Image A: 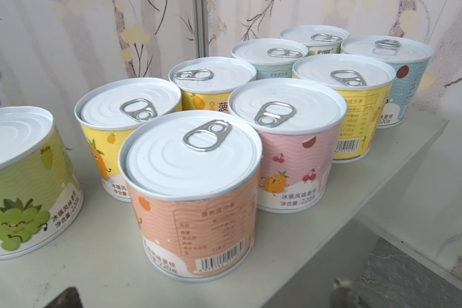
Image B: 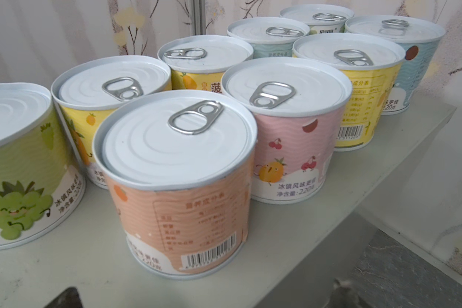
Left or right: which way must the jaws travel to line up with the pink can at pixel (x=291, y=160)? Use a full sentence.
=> Relative to my fingers, the pink can at pixel (x=291, y=160) is on my right.
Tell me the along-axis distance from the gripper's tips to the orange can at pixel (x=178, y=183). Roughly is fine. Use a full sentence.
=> The forward distance from the fingertips along the gripper's pointing direction to the orange can at pixel (x=178, y=183) is 18 millimeters.
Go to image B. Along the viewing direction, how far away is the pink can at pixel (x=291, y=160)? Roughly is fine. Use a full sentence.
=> The photo places the pink can at pixel (x=291, y=160) at a depth of 141 millimeters.
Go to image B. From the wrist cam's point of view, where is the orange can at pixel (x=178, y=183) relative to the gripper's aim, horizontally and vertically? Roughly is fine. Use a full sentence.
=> The sideways and vertical offset from the gripper's axis to the orange can at pixel (x=178, y=183) is 9 millimeters to the left and 38 millimeters up.
